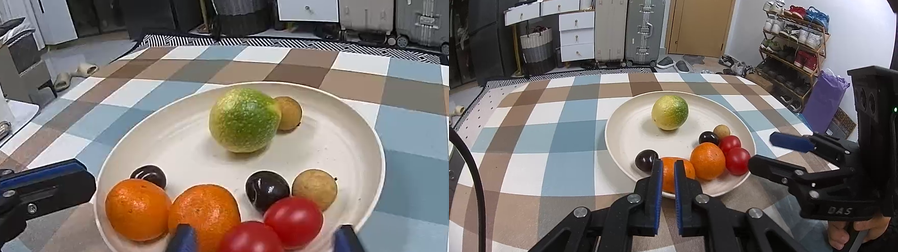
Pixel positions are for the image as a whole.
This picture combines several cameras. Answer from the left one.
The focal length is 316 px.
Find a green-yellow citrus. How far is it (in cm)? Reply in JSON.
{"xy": [244, 120], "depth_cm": 21.1}
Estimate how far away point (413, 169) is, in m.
0.213
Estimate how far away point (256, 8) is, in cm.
171.9
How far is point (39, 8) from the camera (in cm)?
239.2
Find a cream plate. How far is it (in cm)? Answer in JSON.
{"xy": [358, 134], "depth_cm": 22.2}
